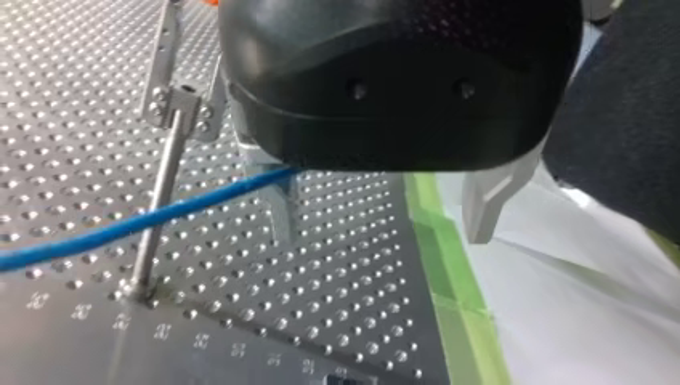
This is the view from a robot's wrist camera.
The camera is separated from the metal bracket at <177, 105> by 8 in.
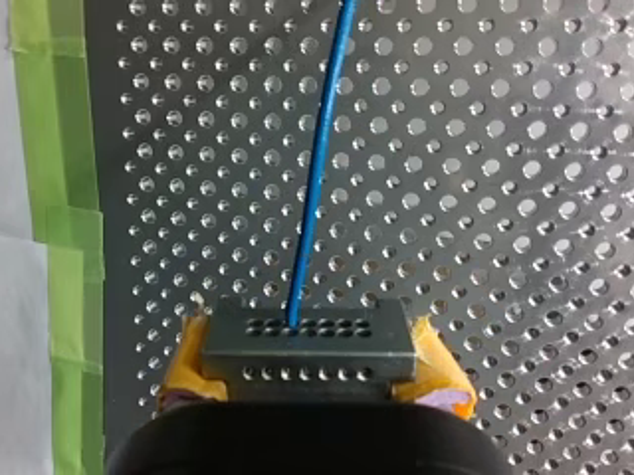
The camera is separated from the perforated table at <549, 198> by 12 in.
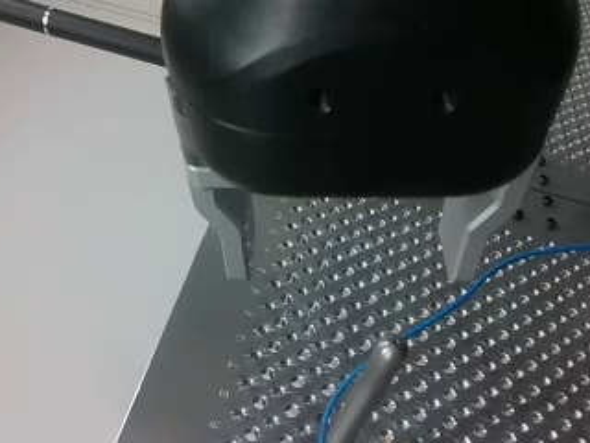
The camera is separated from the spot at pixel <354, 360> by 15 in.
